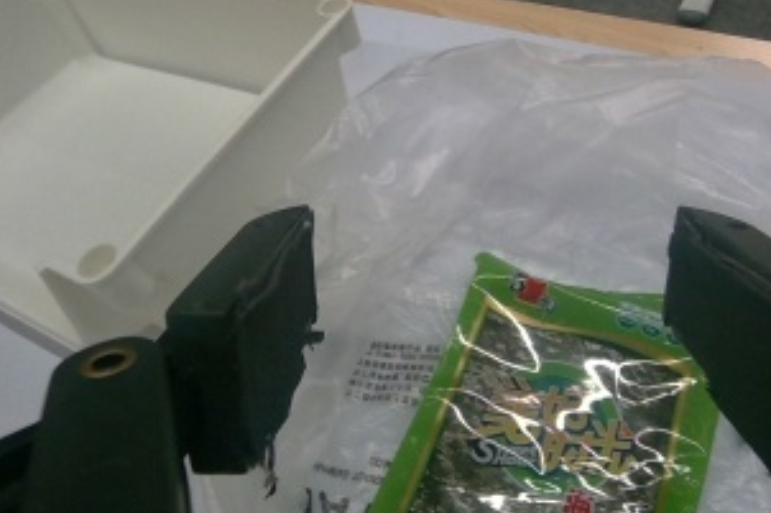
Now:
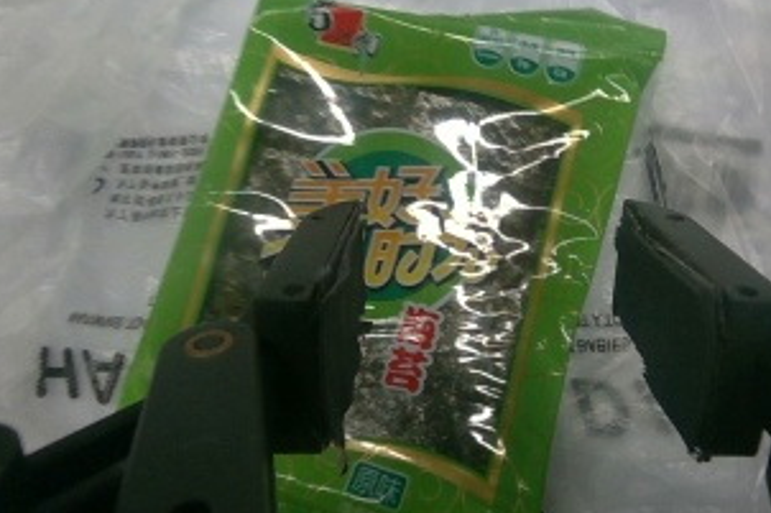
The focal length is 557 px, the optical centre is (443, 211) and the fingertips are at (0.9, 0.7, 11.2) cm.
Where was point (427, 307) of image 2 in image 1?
[584, 490]
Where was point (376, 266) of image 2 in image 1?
[548, 456]
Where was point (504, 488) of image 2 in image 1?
out of view
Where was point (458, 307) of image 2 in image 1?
[606, 494]
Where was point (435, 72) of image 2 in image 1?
[590, 327]
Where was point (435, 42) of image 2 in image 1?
[592, 308]
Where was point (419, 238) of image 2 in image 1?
[579, 440]
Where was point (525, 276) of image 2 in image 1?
[655, 477]
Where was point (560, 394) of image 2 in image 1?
out of view
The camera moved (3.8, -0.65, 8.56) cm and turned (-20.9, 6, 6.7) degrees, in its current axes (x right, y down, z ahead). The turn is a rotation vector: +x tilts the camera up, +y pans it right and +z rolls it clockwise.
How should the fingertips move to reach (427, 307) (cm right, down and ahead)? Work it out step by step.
Same point in image 1: (584, 490)
Lens distortion: small
With the camera's turn undone = (584, 490) rotated by (20.9, -6, -6.7) degrees = (529, 251)
Parallax in x = 529 - 427 = 102 px
Pixels from centre = 529 - 443 = 86 px
Depth = (focal length * move right - pixels from centre * move ahead) / parallax = (557 * 3.8 - 86 * 8.56) / 102 = (2116.6 - 736.16) / 102 = 1380.44 / 102 = 13.5 cm
Right of the camera = (x - centre x) * depth / focal length = (427 - 443) * 13.5 / 557 = -0.4 cm
Down from the camera = (y - centre y) * depth / focal length = (307 - 211) * 13.5 / 557 = 2.3 cm
From the fingertips = (right, down, depth) - fingertips = (-0.4, 2.3, 13.5) - (0.9, 0.7, 11.2) = (-1.3, 1.6, 2.3) cm
Would closing now pinch that exact spot? no
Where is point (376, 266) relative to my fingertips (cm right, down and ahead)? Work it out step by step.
Same point in image 1: (548, 456)
Lens distortion: small
With the camera's turn undone = (548, 456) rotated by (20.9, -6, -6.7) degrees = (496, 228)
Parallax in x = 496 - 376 = 120 px
Pixels from centre = 496 - 443 = 53 px
Depth = (focal length * move right - pixels from centre * move ahead) / parallax = (557 * 3.8 - 53 * 8.56) / 120 = (2116.6 - 453.68) / 120 = 1662.92 / 120 = 13.9 cm
Right of the camera = (x - centre x) * depth / focal length = (376 - 443) * 13.9 / 557 = -1.7 cm
Down from the camera = (y - centre y) * depth / focal length = (266 - 211) * 13.9 / 557 = 1.4 cm
From the fingertips = (right, down, depth) - fingertips = (-1.7, 1.4, 13.9) - (0.9, 0.7, 11.2) = (-2.6, 0.7, 2.7) cm
Would closing now pinch that exact spot? no
